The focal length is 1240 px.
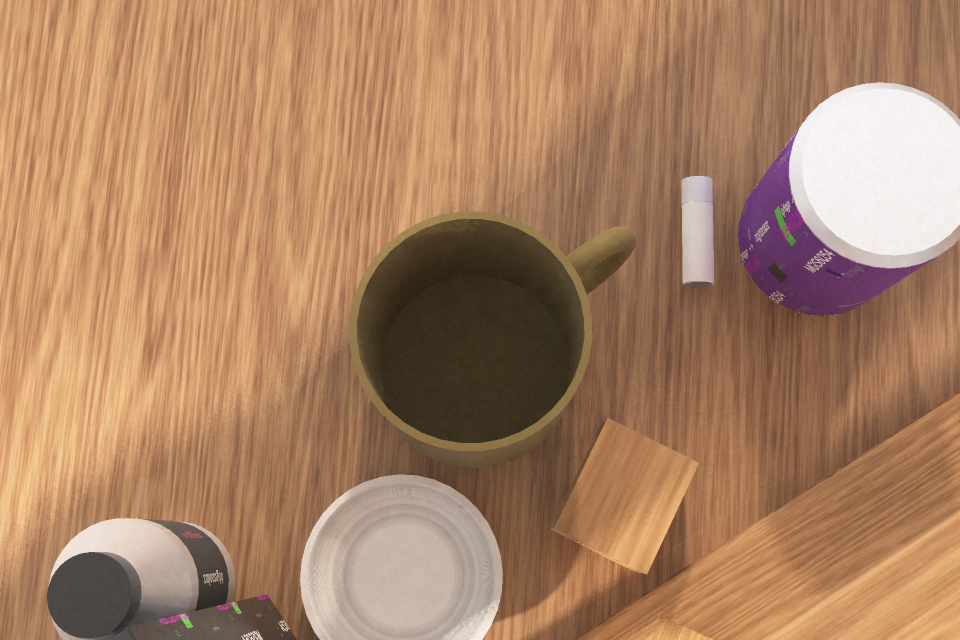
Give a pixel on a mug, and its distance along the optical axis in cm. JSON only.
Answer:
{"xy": [477, 332], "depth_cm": 57.2}

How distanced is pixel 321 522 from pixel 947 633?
0.303 meters

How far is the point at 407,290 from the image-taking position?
1.811ft

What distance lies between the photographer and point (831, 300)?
0.536 m

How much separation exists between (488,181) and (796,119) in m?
0.150

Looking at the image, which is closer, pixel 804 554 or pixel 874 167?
pixel 874 167

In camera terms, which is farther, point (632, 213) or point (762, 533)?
point (632, 213)

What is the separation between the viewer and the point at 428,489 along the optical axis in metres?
0.545

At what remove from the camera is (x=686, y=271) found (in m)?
0.569

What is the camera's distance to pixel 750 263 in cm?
56.5

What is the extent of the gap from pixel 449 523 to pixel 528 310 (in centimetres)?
10.4

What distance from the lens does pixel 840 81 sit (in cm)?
59.6

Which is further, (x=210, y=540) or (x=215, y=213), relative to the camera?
(x=215, y=213)

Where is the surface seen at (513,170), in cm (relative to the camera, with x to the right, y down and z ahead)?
(1.6, -7.1, 59.0)

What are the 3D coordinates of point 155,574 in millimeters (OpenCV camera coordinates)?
(-121, 95, 463)

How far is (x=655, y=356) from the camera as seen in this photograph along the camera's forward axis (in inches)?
22.57

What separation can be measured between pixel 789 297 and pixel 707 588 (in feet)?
0.439

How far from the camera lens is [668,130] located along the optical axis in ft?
1.943

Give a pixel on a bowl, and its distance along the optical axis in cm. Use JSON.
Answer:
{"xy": [401, 564], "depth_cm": 55.4}
